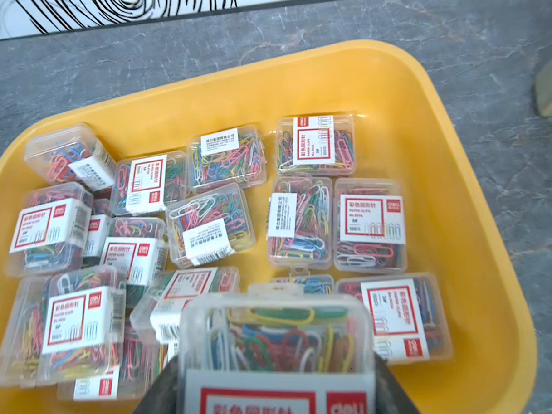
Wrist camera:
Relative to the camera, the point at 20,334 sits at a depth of 8.7 inches.
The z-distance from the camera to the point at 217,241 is 9.5 inches.
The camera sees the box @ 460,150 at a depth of 7.6 inches.
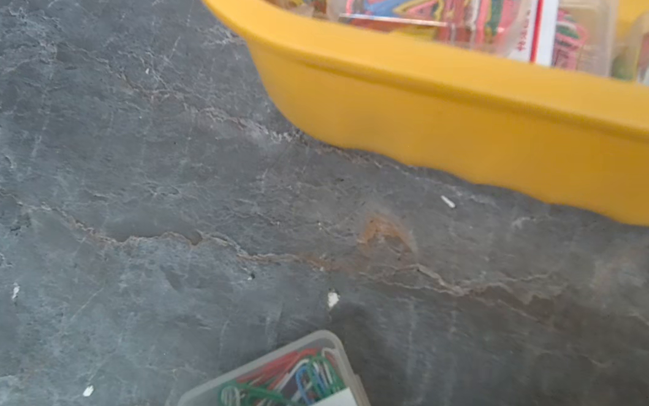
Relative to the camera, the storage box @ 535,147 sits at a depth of 4.3 inches.
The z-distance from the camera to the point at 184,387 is 5.3 inches.
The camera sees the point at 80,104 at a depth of 7.0 inches.
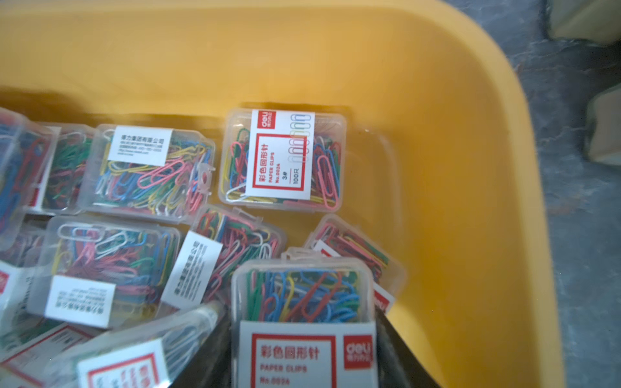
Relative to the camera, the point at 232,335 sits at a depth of 2.6 inches.
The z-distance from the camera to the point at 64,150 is 5.1 inches.
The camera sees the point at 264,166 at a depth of 4.7 inches.
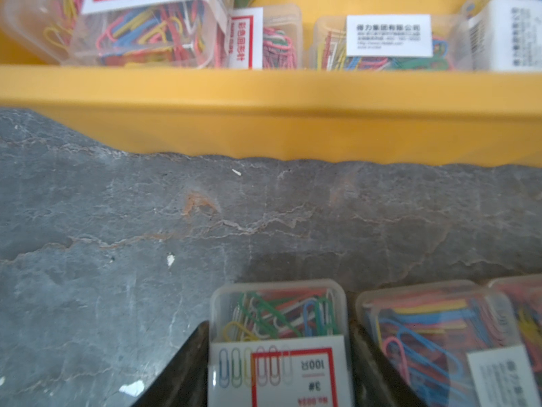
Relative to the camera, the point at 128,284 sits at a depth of 4.6 inches.
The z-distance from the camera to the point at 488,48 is 3.7 inches.
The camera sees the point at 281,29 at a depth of 4.2 inches.
